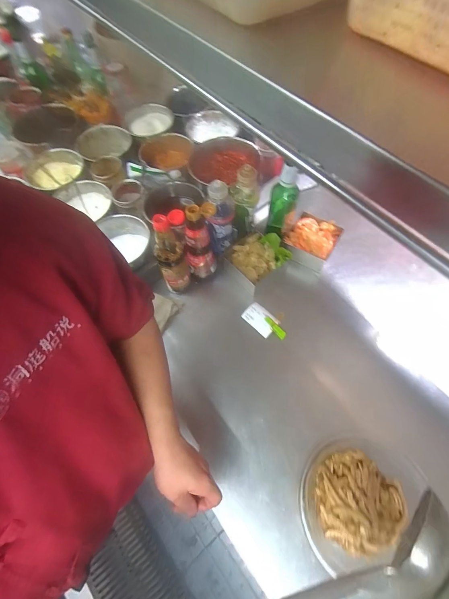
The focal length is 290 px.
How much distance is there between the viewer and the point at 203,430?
2.005 ft

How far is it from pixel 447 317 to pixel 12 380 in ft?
2.765

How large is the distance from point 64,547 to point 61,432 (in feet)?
0.456

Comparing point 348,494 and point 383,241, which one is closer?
point 348,494

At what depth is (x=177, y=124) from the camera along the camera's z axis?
3.157ft

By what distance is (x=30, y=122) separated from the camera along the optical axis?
40.37 inches

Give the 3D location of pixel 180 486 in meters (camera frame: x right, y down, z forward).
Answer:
(-0.062, 0.262, 0.405)

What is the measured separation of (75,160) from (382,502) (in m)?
1.081

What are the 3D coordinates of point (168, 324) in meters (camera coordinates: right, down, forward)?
(-0.134, 0.061, 0.697)

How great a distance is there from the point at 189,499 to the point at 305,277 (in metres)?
0.543

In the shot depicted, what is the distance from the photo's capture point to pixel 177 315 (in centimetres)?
71.2

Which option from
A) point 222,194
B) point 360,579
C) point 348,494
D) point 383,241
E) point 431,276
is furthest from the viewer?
point 383,241

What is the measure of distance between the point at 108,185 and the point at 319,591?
0.889m

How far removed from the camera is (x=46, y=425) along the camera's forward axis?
260mm

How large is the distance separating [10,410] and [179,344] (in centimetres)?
46.8

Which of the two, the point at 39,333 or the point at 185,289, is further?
the point at 185,289

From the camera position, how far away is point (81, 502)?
0.315 meters

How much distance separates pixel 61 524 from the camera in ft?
0.961

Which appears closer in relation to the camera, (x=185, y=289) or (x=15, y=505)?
(x=15, y=505)

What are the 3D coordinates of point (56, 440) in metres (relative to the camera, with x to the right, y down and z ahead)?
(-0.158, 0.132, 0.271)

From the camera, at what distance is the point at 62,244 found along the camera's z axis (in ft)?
0.833

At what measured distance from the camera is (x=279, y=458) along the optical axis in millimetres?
579

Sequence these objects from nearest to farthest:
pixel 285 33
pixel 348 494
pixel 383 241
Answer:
1. pixel 285 33
2. pixel 348 494
3. pixel 383 241
